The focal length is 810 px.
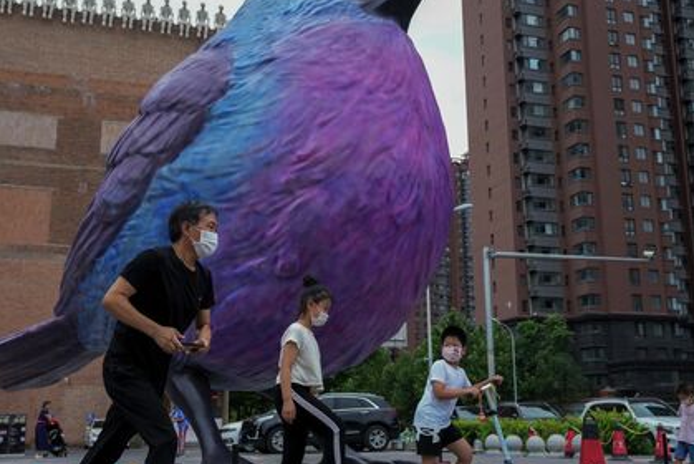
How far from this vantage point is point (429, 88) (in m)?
7.22

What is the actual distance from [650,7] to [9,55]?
4442 cm

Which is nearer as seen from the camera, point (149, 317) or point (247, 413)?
point (149, 317)

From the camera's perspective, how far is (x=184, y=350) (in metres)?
3.50

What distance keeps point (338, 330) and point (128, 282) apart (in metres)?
3.39

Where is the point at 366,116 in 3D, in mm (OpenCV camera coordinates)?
(157, -914, 6460)

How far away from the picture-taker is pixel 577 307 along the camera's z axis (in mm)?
52788

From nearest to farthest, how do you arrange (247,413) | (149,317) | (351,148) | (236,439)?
(149,317), (351,148), (236,439), (247,413)

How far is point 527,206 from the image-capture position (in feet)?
181

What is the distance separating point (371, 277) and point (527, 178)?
5081 cm

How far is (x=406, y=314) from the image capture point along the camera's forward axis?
720 cm

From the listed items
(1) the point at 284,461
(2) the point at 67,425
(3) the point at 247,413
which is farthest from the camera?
(3) the point at 247,413

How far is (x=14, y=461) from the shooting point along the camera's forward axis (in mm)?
18146

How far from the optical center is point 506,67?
57824 mm

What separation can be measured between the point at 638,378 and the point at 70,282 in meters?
47.8

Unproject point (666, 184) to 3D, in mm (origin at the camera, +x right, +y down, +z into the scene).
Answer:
(21759, -3208, 55576)

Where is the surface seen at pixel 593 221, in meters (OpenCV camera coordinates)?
(15.84, -0.69, 52.30)

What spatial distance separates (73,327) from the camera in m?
7.59

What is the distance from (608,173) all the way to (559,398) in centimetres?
1691

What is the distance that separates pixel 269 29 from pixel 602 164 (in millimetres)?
49349

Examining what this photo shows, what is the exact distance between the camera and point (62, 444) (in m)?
21.5

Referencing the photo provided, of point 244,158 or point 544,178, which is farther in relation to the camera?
point 544,178

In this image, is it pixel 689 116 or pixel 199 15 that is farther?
pixel 689 116
